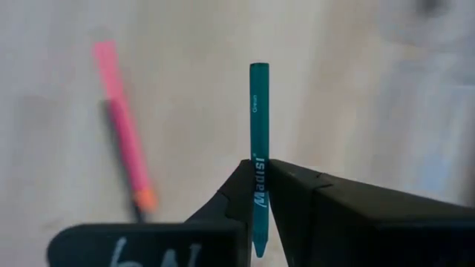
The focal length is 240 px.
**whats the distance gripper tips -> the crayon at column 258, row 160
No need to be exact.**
1 cm

